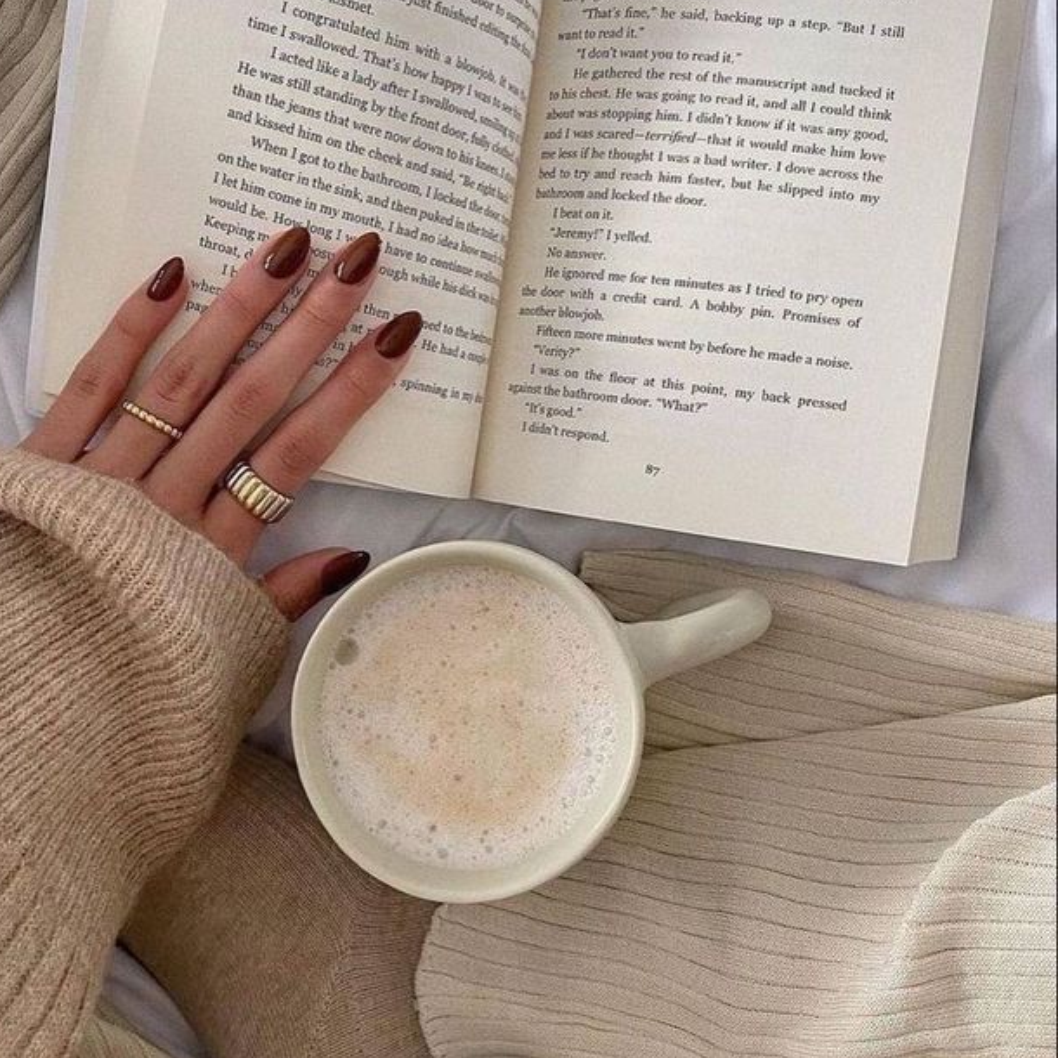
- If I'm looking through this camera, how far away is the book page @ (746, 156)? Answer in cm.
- Approximately 56.9 cm
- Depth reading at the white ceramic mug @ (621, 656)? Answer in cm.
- Approximately 53.9 cm
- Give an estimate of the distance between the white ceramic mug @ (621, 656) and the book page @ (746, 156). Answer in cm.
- Approximately 13.6 cm
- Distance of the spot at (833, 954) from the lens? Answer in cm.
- Approximately 57.0 cm
